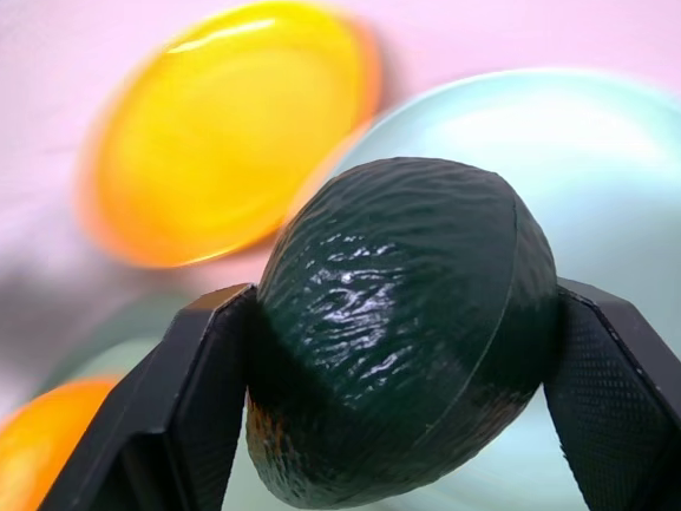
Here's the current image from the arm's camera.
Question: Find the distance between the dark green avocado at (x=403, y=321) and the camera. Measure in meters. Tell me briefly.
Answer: In camera coordinates, the dark green avocado at (x=403, y=321) has a depth of 0.07 m.

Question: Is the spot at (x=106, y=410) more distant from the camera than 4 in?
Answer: No.

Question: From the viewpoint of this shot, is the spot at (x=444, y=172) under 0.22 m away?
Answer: Yes.

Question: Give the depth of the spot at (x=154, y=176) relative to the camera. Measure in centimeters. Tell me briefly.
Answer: Along the camera's viewing axis, the spot at (x=154, y=176) is 30 cm out.

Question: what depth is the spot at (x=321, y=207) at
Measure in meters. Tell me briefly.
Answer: The spot at (x=321, y=207) sits 0.09 m from the camera.

